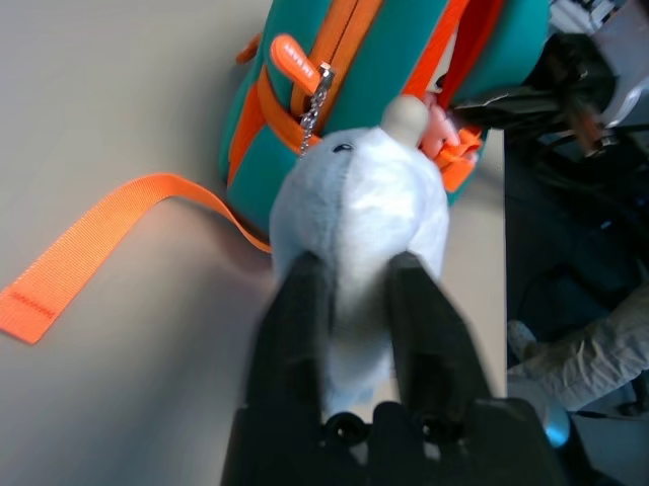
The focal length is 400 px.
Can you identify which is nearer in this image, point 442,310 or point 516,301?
point 442,310

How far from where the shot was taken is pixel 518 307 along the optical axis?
153.6 cm

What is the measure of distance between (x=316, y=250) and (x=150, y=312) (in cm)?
14.6

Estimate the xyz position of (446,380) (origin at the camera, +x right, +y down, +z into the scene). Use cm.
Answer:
(2.3, 2.5, 7.6)

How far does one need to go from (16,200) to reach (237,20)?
0.299 m

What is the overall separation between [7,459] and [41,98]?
0.712 feet

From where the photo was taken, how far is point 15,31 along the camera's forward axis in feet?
0.923

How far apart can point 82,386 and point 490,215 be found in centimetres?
38.7

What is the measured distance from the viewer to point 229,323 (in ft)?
0.773

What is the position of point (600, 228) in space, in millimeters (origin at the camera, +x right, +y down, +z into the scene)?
(1420, -107, 2077)

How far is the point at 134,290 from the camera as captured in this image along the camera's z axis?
0.727ft

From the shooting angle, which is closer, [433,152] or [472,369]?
[472,369]

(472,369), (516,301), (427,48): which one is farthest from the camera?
(516,301)

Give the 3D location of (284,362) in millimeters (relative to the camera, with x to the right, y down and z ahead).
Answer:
(-8, 21, 75)

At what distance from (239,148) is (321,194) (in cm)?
13.6

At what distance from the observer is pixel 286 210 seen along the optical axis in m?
0.124

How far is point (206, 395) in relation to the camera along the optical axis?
209 mm

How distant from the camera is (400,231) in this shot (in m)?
0.113

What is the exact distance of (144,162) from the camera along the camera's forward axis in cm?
27.0

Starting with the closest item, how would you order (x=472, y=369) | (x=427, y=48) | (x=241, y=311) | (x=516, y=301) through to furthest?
(x=472, y=369) < (x=427, y=48) < (x=241, y=311) < (x=516, y=301)

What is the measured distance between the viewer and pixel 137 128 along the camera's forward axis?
0.927ft

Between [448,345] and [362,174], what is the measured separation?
53 millimetres

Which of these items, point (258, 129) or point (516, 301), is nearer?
point (258, 129)
